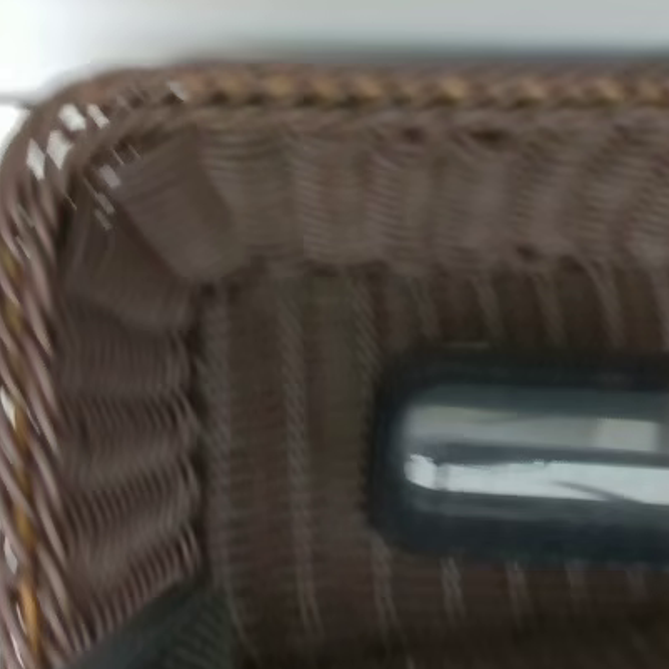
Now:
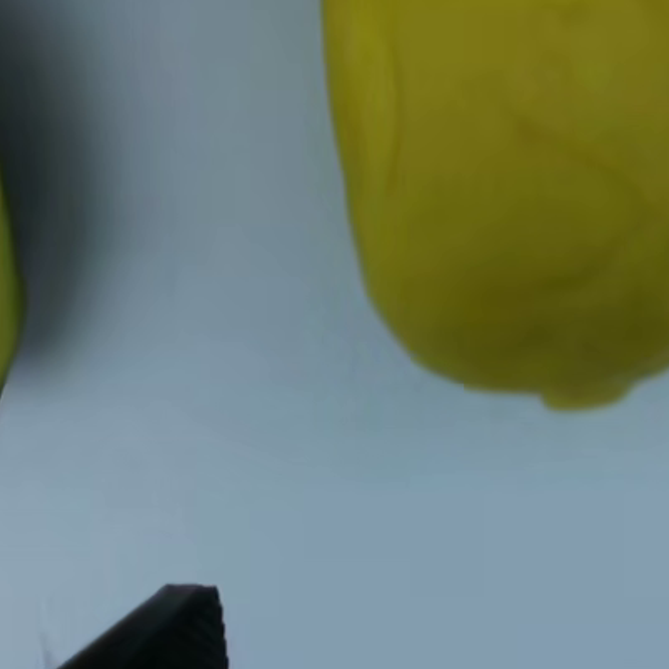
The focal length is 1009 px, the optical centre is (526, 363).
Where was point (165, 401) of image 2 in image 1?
out of view
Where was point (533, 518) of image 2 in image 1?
out of view
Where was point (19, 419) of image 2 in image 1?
out of view
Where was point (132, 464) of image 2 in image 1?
out of view
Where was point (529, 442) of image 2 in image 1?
out of view
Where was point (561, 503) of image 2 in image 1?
out of view
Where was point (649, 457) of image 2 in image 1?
out of view
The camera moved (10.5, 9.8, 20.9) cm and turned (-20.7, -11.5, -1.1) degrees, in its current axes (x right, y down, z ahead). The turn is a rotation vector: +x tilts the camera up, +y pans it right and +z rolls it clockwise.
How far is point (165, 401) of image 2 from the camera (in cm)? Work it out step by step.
In image 1: out of view, so can't triangulate
Depth by eye ≈ 19.5 cm
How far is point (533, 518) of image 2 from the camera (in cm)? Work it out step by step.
In image 1: out of view, so can't triangulate
Depth by eye ≈ 20.8 cm
